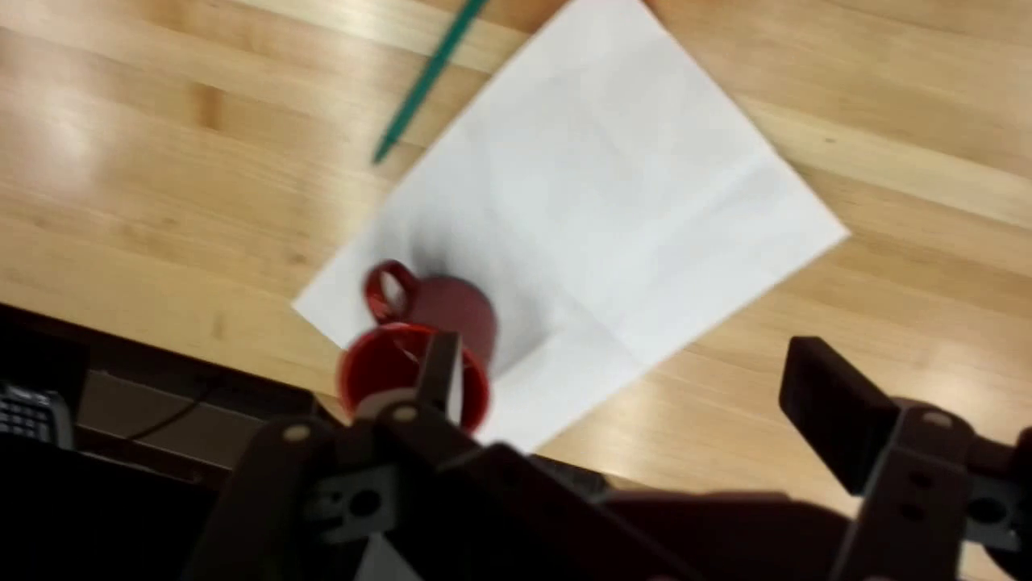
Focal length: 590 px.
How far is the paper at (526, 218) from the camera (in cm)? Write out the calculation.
Real size ≈ 21.1 cm
Edge pixels: (446, 131), (657, 362)
Size in the image = √((657 - 446)² + (362 - 131)²) = 313 px
Distance = focal length · real size / size in the image = 590 · 21.1 / 313 = 39.8 cm
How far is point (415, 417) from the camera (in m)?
0.112
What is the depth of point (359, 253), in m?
0.402
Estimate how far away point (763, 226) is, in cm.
36.6
